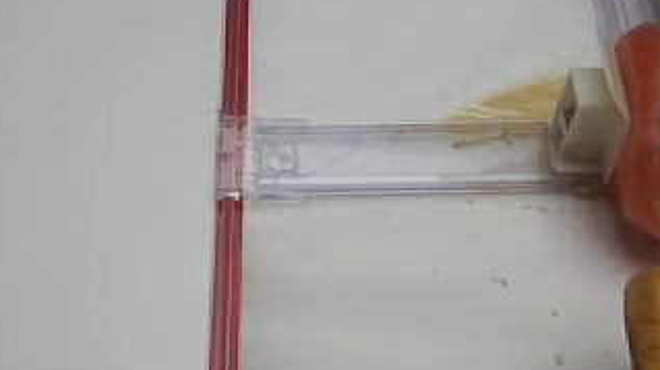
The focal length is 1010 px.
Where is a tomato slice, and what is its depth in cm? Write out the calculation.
Location: (638, 182)
Opposite edges: (633, 30), (647, 235)
Apparent span = sqrt((647 - 633)^2 + (235 - 30)^2) = 205 px
True span: about 7.7 cm
Depth = focal length * true span / apparent span = 1010 * 7.7 / 205 = 37.9 cm
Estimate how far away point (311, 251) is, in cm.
38.6
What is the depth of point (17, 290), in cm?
37.6
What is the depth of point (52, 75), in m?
0.43
